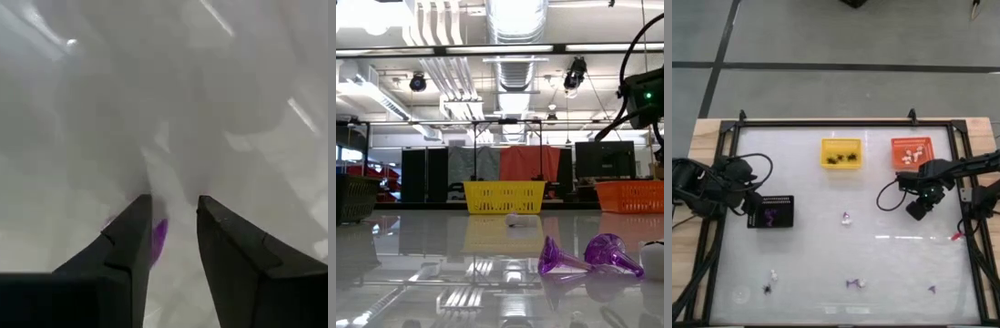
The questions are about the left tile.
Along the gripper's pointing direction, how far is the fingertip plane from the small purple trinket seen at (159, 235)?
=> 0.5 cm
